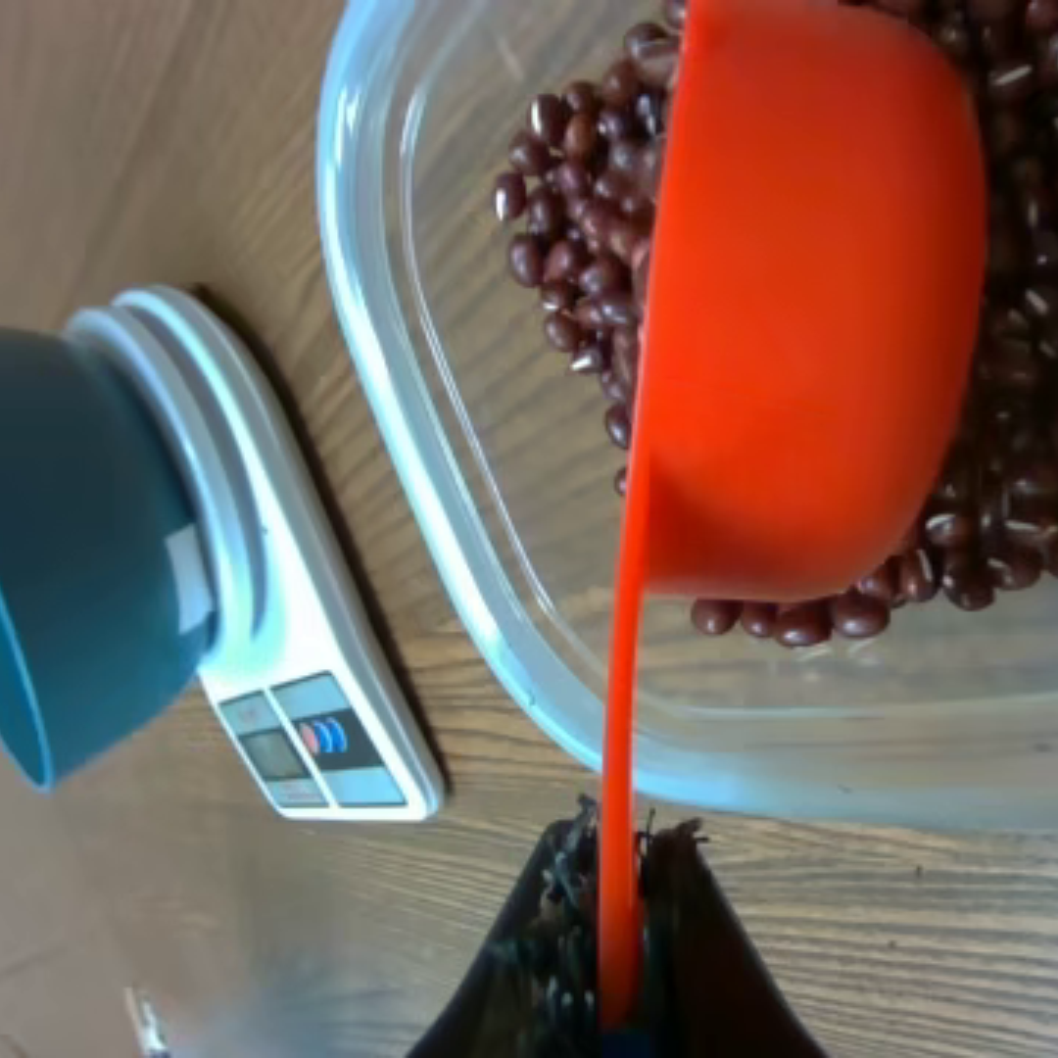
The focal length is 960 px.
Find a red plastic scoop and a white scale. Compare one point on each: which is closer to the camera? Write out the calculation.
Red plastic scoop: at (821, 207), depth ≈ 9.1 cm
White scale: at (292, 671), depth ≈ 35.1 cm
Compare the depths: 9.1 < 35.1
Answer: red plastic scoop
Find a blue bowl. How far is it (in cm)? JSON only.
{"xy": [33, 480], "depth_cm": 27.4}
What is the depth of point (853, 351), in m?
0.091
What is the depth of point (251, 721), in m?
0.404
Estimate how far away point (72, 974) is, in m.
0.972
